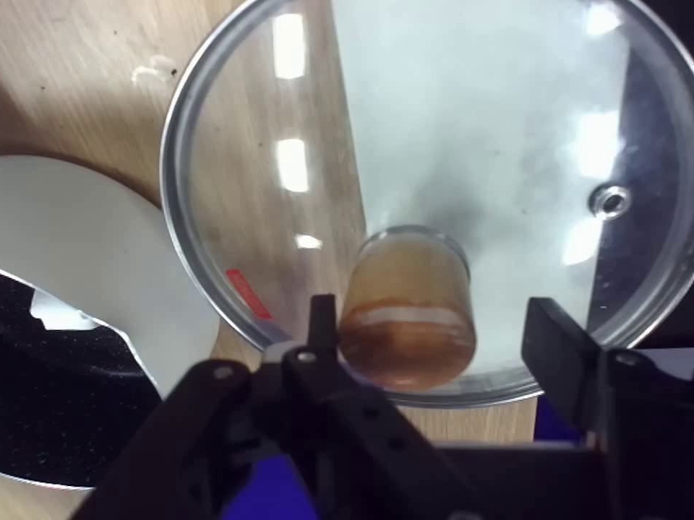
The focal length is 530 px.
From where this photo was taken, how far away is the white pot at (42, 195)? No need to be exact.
23 centimeters.
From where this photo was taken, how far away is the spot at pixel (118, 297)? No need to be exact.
22 centimeters.
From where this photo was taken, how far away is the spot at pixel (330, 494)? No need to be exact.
10 centimeters.
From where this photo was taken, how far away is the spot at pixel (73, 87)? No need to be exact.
24 centimeters.
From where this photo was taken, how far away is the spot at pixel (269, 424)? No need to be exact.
11 centimeters.
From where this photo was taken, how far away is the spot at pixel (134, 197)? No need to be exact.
26 centimeters.
